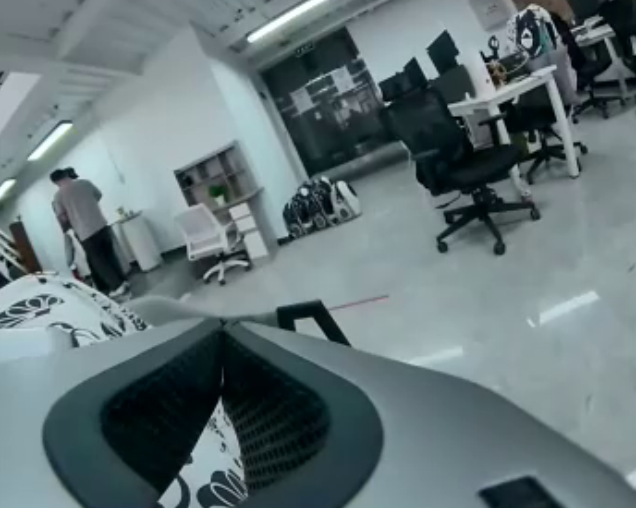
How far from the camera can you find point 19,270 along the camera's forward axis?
2.470 meters

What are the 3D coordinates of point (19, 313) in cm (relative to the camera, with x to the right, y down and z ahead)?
(-21.3, 6.3, 13.8)

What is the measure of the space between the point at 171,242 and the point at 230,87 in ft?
6.756

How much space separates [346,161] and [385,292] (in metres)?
3.375

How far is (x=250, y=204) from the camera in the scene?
276.0cm

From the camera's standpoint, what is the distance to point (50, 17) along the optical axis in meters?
0.972

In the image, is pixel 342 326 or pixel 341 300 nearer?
pixel 342 326

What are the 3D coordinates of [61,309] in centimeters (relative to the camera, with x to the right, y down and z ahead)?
(-18.9, 5.7, 16.2)

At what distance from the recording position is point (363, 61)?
12.746ft

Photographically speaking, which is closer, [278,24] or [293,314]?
[293,314]

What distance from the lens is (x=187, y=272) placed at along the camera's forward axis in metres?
2.743

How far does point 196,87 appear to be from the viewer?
241.3 centimetres

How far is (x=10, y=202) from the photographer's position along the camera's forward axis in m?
3.100

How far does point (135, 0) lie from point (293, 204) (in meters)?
2.630

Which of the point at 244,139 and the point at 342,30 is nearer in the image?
the point at 244,139

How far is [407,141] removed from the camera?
69.88 inches

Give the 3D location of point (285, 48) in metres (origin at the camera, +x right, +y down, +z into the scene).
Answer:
(-0.336, -3.231, 3.692)

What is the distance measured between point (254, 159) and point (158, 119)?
4.221 feet

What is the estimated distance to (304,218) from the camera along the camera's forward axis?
3.043 meters

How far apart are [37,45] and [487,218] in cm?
361.4

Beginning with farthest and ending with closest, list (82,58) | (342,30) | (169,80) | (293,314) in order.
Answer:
(342,30), (169,80), (82,58), (293,314)

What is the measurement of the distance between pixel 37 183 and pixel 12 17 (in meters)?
3.461

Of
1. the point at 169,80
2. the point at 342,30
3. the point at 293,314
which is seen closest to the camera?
the point at 293,314
